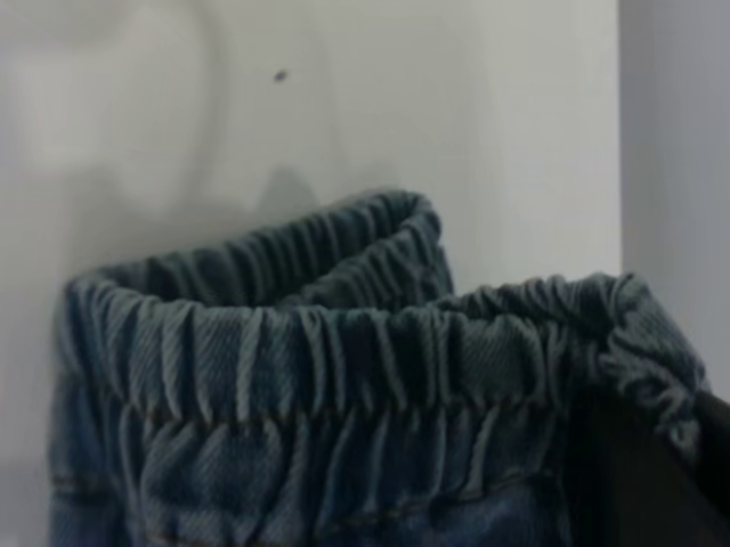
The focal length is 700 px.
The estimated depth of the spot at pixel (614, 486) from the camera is 9.4 centimeters.
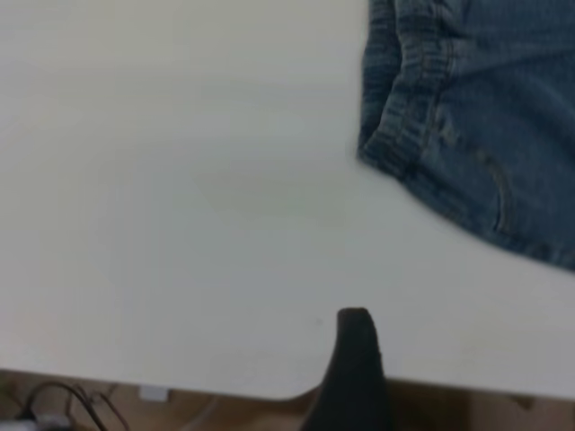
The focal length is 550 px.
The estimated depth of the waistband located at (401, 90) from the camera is 45.3 centimeters.
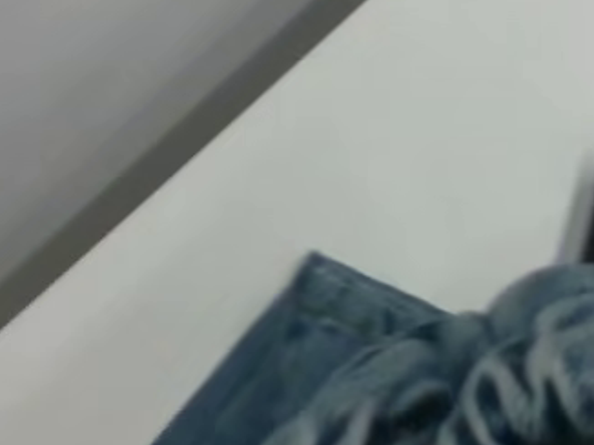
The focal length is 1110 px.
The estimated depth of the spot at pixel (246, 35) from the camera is 67.0 centimeters.
